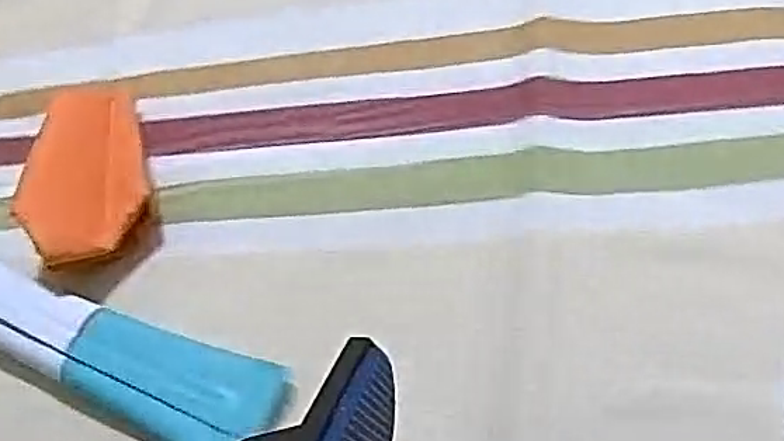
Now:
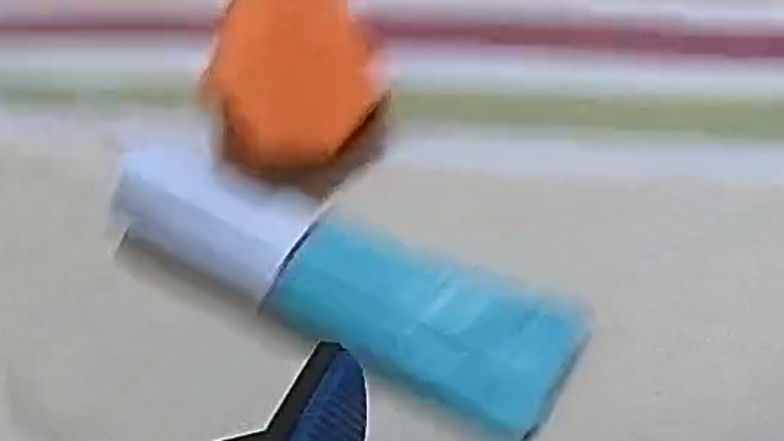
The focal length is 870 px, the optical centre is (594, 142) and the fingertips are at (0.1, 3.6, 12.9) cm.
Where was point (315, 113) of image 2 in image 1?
[95, 215]
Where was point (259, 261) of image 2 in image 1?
[56, 347]
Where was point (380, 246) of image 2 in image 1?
[136, 326]
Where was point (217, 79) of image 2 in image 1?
[23, 194]
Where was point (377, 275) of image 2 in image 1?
[132, 351]
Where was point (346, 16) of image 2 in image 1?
[127, 124]
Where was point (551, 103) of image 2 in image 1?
[283, 184]
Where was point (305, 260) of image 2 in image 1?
[85, 343]
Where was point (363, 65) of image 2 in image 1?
[137, 168]
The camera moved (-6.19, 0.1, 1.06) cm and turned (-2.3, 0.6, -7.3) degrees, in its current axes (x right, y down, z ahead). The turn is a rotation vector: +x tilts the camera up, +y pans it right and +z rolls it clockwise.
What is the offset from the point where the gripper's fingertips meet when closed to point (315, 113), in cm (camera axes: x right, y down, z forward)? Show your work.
Match in image 1: (95, 215)
Lens distortion: too large to triangulate
Depth ≈ 15.4 cm
Right of the camera ≈ -5.1 cm
Down from the camera ≈ -0.5 cm
Offset = (right, down, depth) − fingertips = (-5.1, -0.5, 15.4) − (0.1, 3.6, 12.9) = (-5.2, -4.1, 2.5) cm
Is that point where the fingertips would close? no
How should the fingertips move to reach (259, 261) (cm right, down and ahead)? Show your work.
Match in image 1: (56, 347)
Lens distortion: too large to triangulate
Depth ≈ 14.0 cm
Right of the camera ≈ -5.7 cm
Down from the camera ≈ 2.0 cm
Offset = (right, down, depth) − fingertips = (-5.7, 2.0, 14.0) − (0.1, 3.6, 12.9) = (-5.8, -1.6, 1.1) cm
Is that point where the fingertips would close? no
